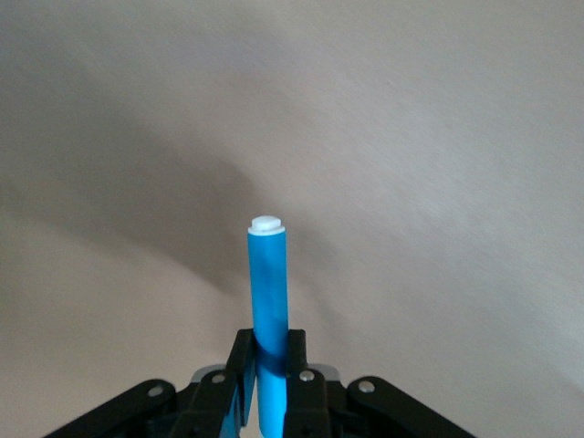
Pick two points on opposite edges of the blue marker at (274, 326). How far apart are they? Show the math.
True size: about 1.4 cm
Opposite edges: (254, 327), (288, 326)
Apparent size = sqrt((288 - 254)^2 + (327 - 326)^2) = 34 px
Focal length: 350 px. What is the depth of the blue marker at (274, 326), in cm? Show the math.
Depth = focal length * true size / apparent size = 350 * 1.4 / 34 = 14.4 cm
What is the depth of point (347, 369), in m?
0.234
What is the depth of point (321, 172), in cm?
19.0
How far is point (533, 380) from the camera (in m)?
0.241
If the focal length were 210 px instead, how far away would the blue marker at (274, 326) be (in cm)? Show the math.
Depth = focal length * true size / apparent size = 210 * 1.4 / 34 = 8.6 cm
